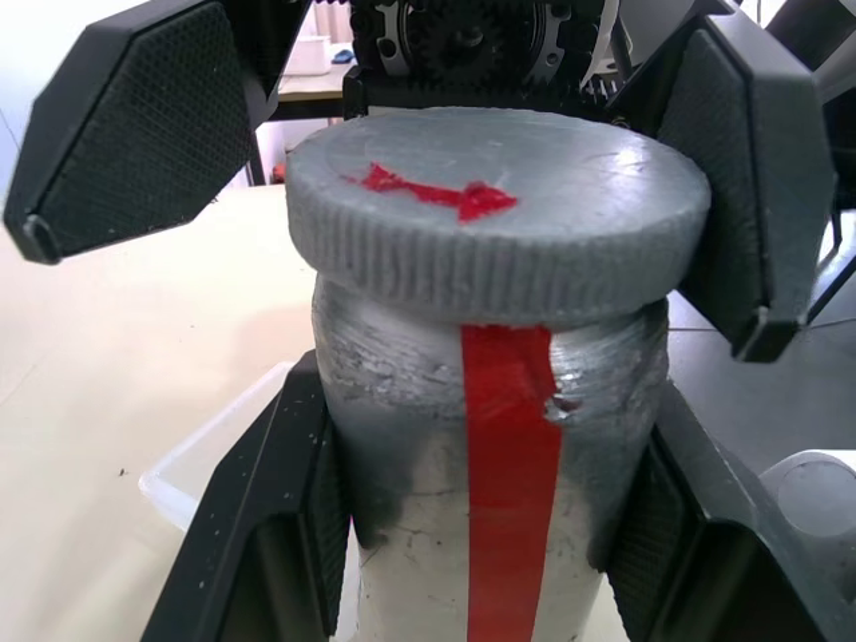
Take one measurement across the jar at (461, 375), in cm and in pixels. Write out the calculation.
Real size ≈ 4.2 cm
Edge pixels: (321, 375), (666, 375)
Size in the image = 666 - 321 = 345 px
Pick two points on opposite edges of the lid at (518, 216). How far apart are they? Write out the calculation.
Real size ≈ 4.5 cm
Edge pixels: (289, 208), (702, 224)
Size in the image = √((702 - 289)² + (224 - 208)²) = 413 px
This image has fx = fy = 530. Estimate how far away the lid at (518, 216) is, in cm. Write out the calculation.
Depth = focal length × real size / size in the image = 530 × 4.5 / 413 = 5.8 cm
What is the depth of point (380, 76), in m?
0.125
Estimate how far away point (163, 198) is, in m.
0.072
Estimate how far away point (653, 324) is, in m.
0.060
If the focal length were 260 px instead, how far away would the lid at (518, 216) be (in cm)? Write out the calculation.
Depth = focal length × real size / size in the image = 260 × 4.5 / 413 = 2.8 cm
